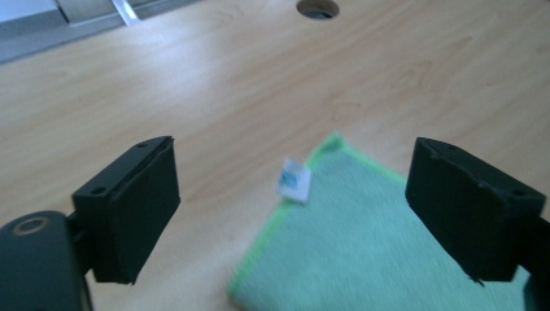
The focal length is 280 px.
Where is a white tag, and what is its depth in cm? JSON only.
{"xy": [292, 185], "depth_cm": 19.1}
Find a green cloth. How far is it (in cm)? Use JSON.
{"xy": [346, 254], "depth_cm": 16.7}
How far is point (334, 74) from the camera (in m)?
0.256
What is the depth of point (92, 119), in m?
0.217
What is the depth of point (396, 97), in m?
0.243
